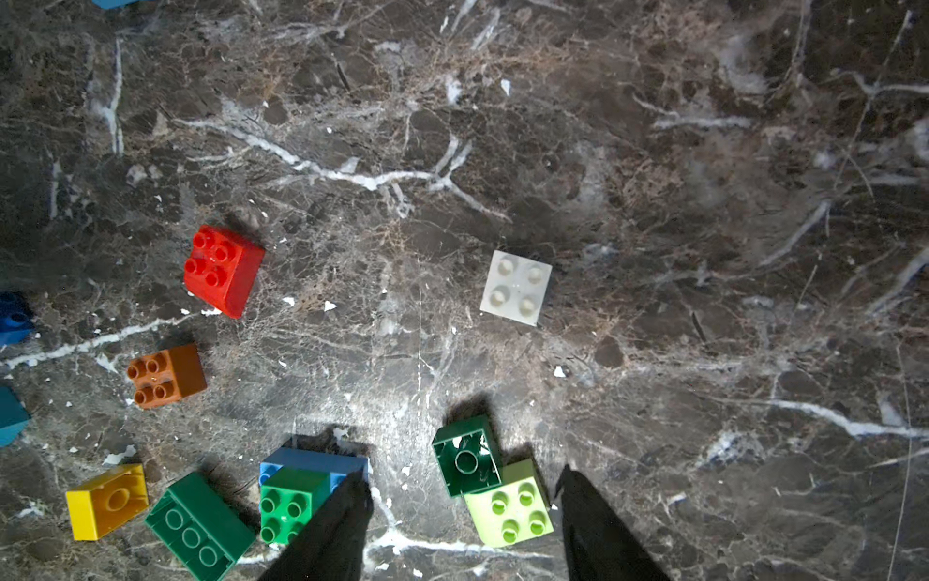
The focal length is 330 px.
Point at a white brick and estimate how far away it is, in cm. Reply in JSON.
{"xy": [516, 286], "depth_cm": 17.4}
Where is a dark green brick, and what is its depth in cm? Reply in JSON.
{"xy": [465, 456], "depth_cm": 19.0}
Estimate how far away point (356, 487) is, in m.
0.085
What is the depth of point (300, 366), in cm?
21.9
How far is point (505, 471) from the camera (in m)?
0.198
